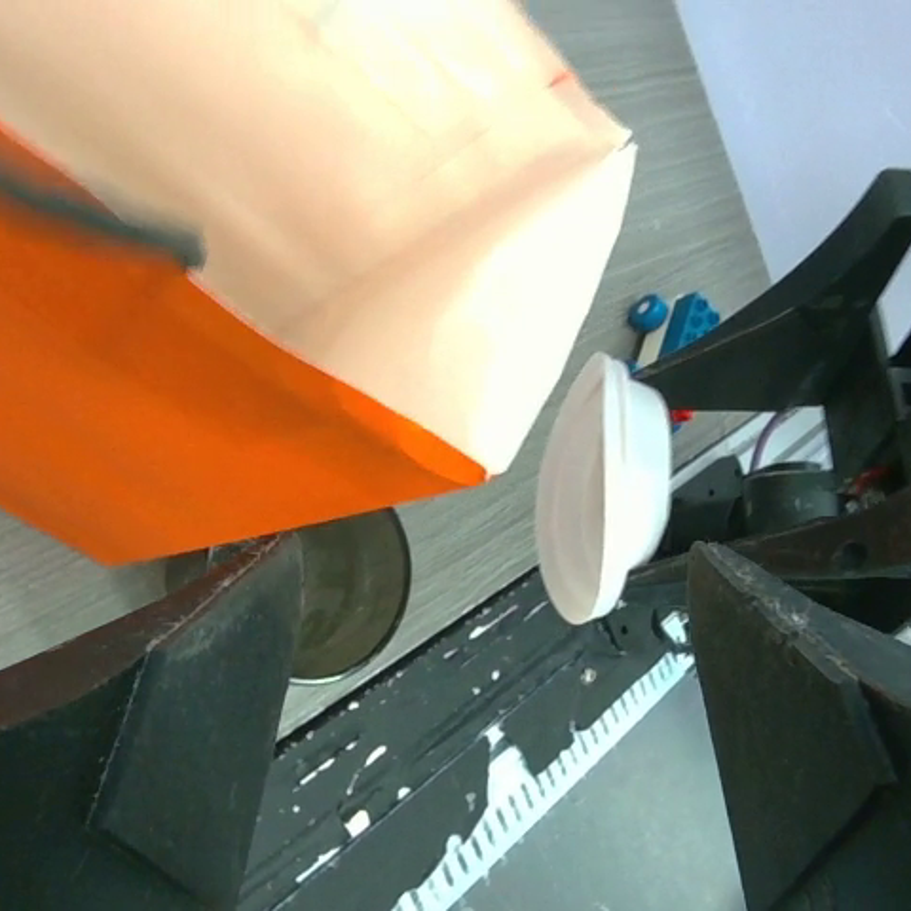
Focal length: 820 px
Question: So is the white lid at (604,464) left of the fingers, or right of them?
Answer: right

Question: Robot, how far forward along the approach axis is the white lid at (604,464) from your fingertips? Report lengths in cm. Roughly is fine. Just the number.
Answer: 8

